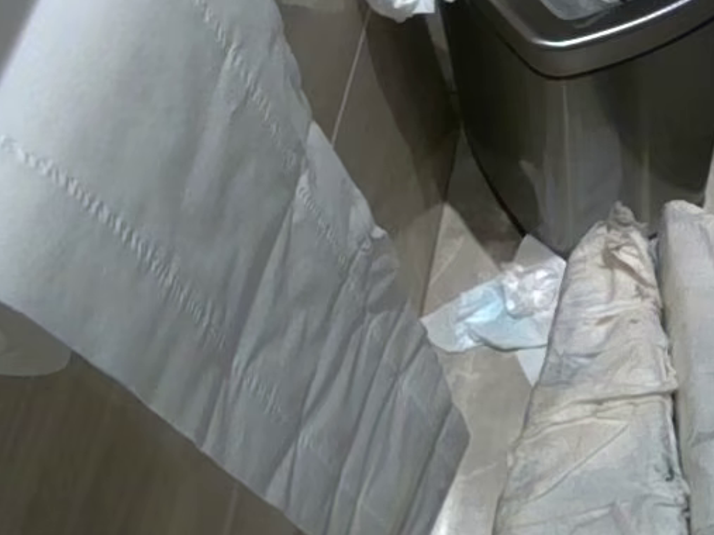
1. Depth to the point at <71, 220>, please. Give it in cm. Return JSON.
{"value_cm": 17.5}
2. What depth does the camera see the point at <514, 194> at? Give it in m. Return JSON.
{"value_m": 0.779}
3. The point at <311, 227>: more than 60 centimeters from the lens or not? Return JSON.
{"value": false}
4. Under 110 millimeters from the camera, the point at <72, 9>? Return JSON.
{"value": false}
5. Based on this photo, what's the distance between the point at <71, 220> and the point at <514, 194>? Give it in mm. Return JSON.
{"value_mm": 634}
